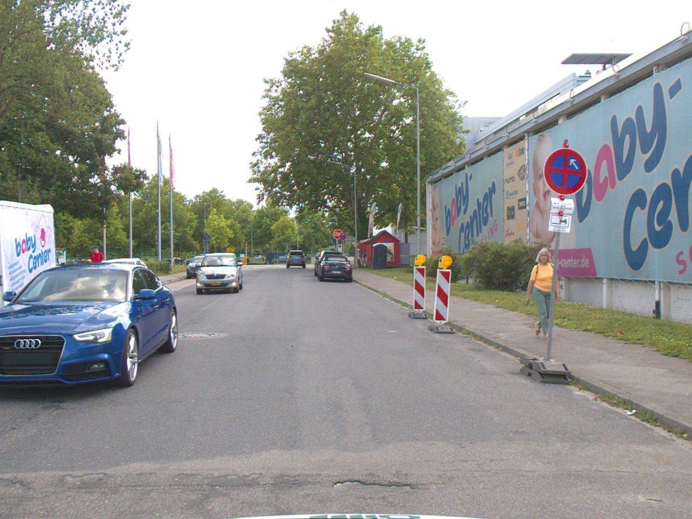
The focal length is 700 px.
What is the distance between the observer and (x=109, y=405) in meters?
7.12

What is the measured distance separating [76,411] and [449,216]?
43.0 m

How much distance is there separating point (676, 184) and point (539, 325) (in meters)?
9.76

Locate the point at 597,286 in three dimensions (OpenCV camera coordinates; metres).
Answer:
(9.36, 0.97, 26.29)

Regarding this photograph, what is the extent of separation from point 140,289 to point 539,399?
5247 millimetres

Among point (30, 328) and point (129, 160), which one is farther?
point (129, 160)

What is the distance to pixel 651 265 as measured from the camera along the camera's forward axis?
21.7 m

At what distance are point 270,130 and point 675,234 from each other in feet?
166

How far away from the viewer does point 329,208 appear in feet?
225

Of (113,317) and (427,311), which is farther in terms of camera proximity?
(427,311)

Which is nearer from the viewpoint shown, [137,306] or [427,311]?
[137,306]

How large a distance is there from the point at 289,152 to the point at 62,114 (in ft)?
77.4

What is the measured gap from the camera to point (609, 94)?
2487 cm

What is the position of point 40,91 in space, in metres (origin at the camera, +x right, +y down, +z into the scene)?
(-15.94, -8.37, 35.91)

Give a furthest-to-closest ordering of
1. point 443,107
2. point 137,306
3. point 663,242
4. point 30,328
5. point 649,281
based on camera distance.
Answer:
point 443,107
point 649,281
point 663,242
point 137,306
point 30,328

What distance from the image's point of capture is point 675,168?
20238 mm

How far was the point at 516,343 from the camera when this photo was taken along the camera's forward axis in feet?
38.7

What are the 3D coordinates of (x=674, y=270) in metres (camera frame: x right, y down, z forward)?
(9.51, 0.31, 20.46)

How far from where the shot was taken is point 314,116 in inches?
2665

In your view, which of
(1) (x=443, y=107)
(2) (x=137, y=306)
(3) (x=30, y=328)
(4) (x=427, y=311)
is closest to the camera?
(3) (x=30, y=328)

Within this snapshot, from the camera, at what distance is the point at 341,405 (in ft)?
23.5

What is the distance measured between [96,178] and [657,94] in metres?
46.7

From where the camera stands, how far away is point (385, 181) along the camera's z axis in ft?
202
